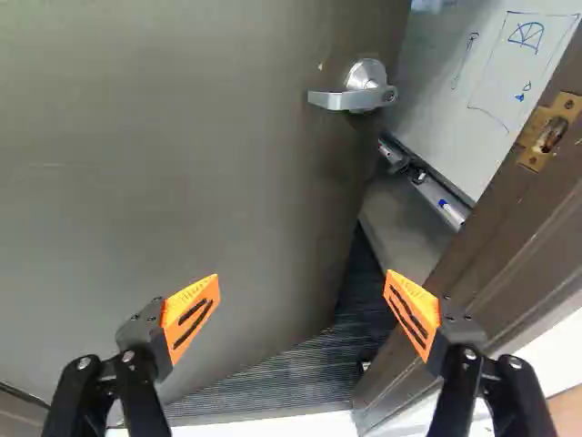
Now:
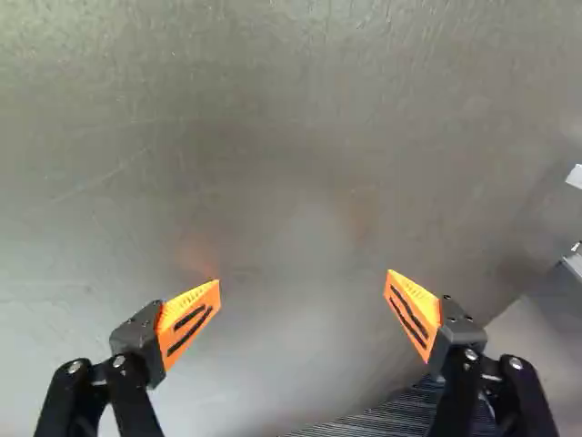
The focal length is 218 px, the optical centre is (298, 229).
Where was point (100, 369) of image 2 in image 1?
on the gripper
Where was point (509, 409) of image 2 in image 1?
on the gripper
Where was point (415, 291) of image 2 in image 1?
on the gripper
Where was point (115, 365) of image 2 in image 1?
on the gripper
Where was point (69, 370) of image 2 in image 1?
on the gripper
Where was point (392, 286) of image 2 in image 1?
on the gripper
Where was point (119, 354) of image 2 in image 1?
on the gripper
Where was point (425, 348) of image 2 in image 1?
on the gripper
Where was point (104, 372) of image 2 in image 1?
on the gripper
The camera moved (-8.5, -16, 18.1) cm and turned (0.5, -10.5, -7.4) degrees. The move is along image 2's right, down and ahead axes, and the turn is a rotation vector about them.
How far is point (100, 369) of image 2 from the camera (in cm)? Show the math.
Match in image 1: it moves with the camera, so can't triangulate
Depth by eye ≈ 9.9 cm
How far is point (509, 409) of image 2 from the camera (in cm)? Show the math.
Match in image 1: it moves with the camera, so can't triangulate
Depth by eye ≈ 9.0 cm
